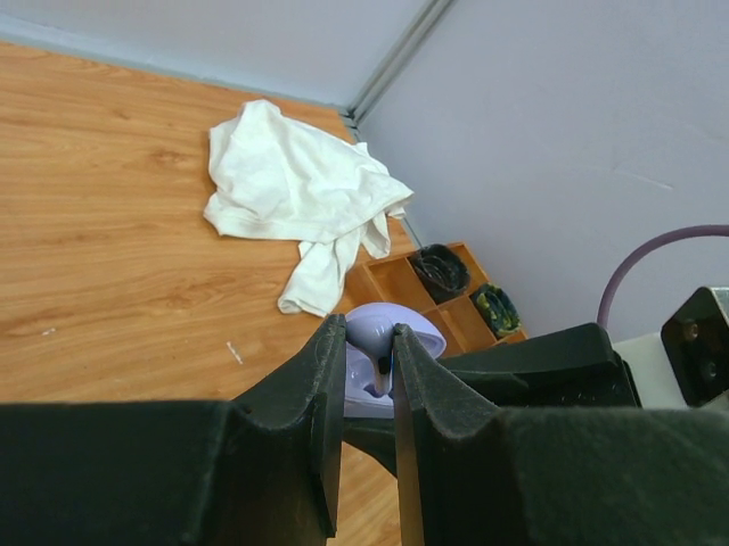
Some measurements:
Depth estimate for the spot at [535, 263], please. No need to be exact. The z-distance from the camera to the spot at [535, 263] is 0.71 m.
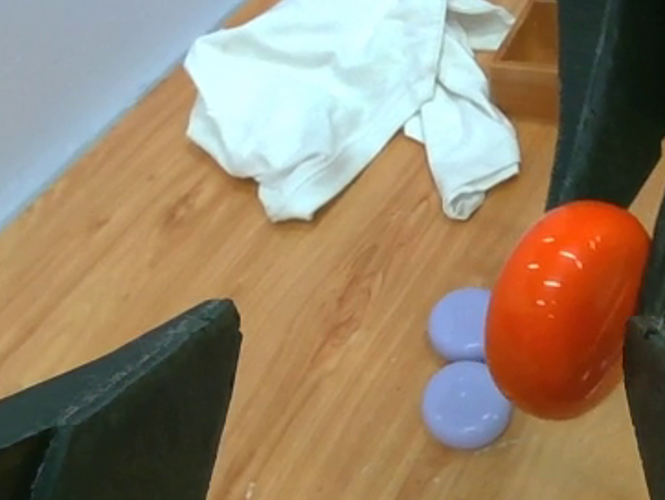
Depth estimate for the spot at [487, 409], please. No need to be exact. The z-distance from the camera to the spot at [487, 409] is 0.37 m.
